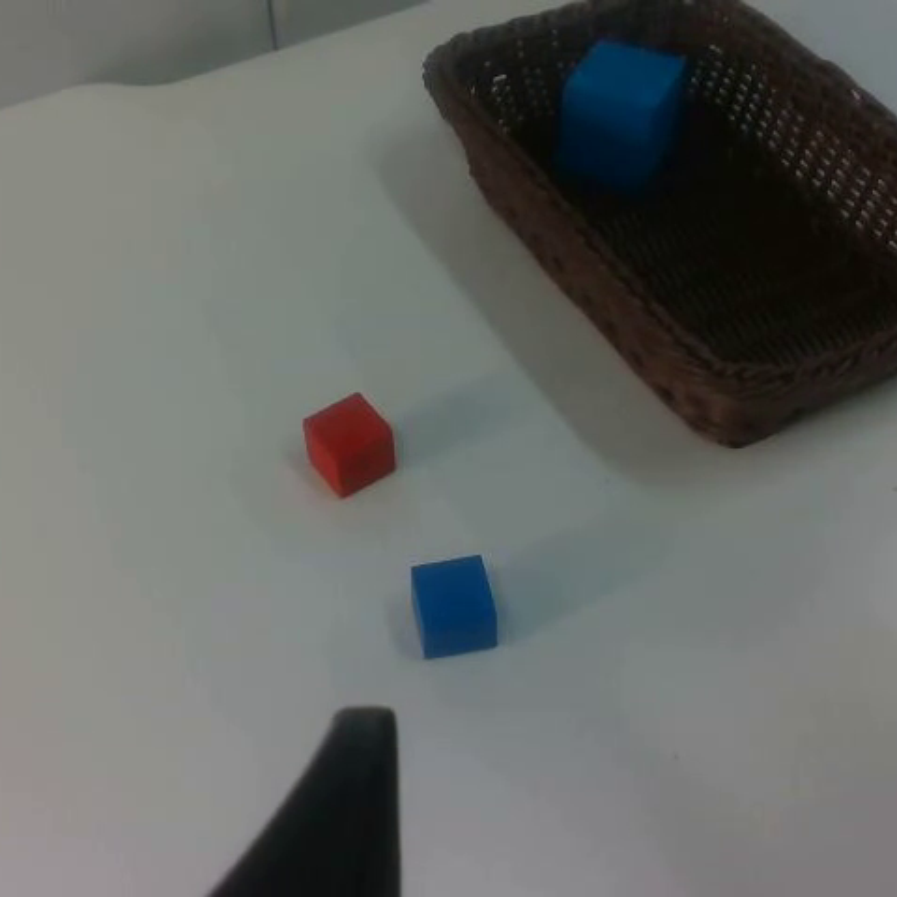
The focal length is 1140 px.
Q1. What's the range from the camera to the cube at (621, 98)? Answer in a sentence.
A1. The depth is 57.6 centimeters.

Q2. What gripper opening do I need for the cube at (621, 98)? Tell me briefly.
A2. Around 5.9 centimeters across.

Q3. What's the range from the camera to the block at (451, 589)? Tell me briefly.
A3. Depth: 43.6 centimeters.

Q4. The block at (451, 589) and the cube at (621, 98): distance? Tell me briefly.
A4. Roughly 28.4 centimeters.

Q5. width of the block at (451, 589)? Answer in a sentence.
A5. That'd be about 2.9 centimeters.

